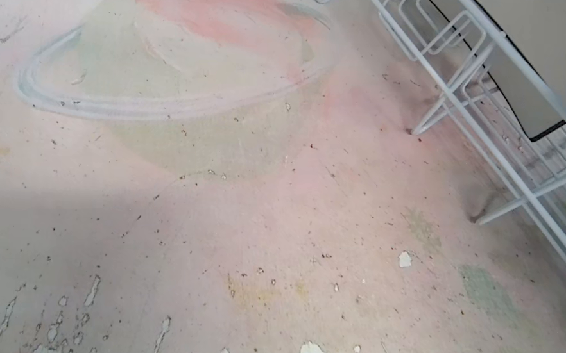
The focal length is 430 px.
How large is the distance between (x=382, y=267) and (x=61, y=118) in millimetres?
242

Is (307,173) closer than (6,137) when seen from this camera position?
No

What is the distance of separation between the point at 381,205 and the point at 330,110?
8.3 centimetres

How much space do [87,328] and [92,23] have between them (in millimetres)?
213

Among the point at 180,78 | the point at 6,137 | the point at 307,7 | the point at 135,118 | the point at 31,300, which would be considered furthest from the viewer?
the point at 307,7

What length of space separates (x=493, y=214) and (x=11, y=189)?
340mm

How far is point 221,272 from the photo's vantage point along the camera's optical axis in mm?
272

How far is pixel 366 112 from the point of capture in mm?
379

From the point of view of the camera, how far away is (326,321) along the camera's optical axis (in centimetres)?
28.6

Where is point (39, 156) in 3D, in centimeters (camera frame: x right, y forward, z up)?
(-15.8, 25.7, 1.2)

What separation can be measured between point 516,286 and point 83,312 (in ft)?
1.015

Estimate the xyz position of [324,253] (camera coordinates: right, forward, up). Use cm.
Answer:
(2.5, 30.6, -4.9)

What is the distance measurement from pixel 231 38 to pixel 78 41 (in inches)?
4.90

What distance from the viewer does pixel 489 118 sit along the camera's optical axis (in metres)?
0.432

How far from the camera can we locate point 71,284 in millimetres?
235

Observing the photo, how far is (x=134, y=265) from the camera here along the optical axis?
9.95 inches

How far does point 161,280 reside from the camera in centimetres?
25.5

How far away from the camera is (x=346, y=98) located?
0.378 m

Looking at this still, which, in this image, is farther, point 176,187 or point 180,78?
point 180,78

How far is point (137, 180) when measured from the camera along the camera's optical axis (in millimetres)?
275

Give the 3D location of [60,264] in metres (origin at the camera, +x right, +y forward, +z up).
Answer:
(-0.131, 0.237, -0.048)

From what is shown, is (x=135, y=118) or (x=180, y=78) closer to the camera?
(x=135, y=118)

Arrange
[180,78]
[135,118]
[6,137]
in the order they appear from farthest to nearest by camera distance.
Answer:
[180,78]
[135,118]
[6,137]
